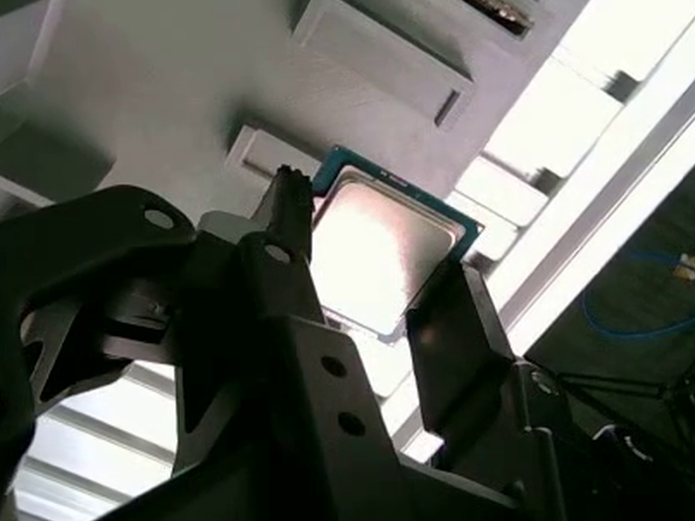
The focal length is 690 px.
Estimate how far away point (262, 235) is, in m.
0.12
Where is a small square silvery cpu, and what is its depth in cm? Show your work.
Pixel: (383, 233)
Endpoints: (332, 313), (409, 184)
Size in pixels = sqrt((409 - 332)^2 + (313 - 184)^2) = 150 px
Actual size ≈ 3.5 cm
Depth = focal length * actual size / size in pixels = 690 * 3.5 / 150 = 16.1 cm
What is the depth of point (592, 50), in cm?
22.3
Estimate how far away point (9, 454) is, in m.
0.07
